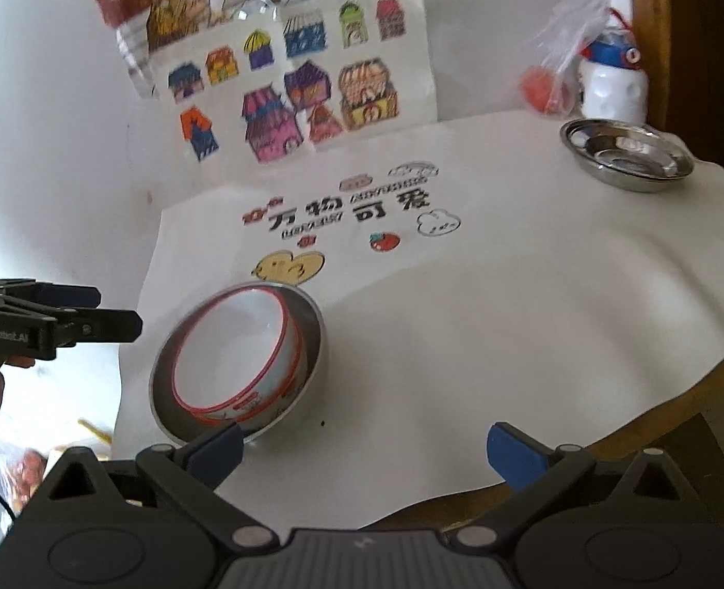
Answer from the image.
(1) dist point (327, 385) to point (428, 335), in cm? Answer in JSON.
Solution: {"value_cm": 7.9}
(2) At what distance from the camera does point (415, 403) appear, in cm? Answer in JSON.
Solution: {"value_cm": 23.2}
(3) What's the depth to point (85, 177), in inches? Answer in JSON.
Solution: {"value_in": 18.1}
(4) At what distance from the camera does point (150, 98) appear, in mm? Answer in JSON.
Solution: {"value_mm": 420}
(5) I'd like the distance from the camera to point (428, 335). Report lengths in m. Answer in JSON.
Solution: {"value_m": 0.268}
